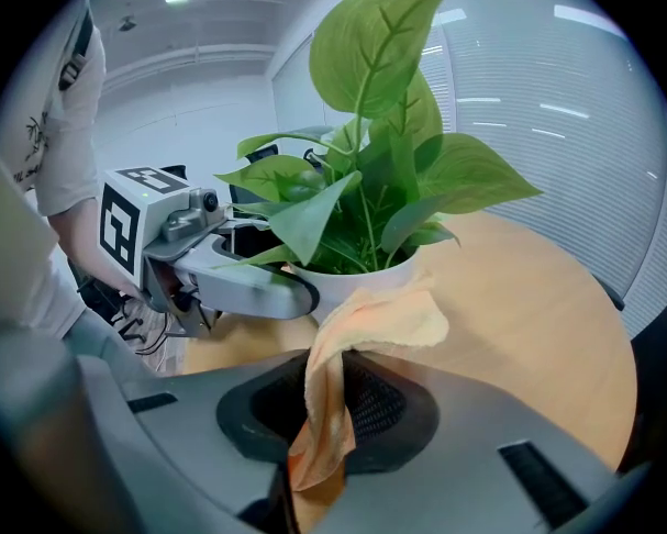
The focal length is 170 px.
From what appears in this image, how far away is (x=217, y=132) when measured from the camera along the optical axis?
1.547 metres

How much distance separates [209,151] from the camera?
5.280ft

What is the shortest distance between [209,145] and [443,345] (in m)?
2.815

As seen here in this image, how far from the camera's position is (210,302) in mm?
97

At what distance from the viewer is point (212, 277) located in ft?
0.287

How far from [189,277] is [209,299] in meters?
0.020

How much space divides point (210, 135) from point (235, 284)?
2740 mm

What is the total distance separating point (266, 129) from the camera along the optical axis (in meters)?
1.795

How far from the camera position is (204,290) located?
0.092 metres

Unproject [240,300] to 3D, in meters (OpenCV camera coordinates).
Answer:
(-0.058, 0.021, 0.094)

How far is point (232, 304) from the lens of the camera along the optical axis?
0.096 meters

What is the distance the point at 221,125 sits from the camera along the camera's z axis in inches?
60.42

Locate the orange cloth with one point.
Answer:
[355, 336]

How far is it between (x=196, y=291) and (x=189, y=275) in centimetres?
1.3

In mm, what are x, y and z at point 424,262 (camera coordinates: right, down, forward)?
(169, -9, 286)
